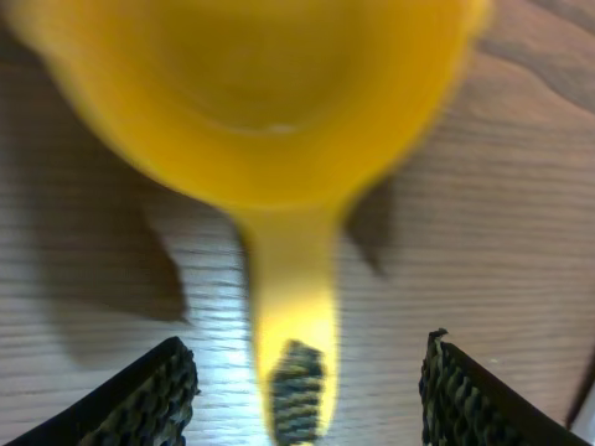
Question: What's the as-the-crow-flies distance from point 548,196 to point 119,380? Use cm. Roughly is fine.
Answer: 13 centimeters.

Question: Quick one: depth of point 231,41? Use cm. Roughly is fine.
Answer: 9 centimeters.

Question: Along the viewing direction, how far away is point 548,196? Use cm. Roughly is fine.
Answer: 12 centimeters.

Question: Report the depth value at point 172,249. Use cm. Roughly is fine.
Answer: 10 centimeters.

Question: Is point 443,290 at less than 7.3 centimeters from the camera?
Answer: No.

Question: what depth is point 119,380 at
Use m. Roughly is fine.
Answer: 0.07 meters.

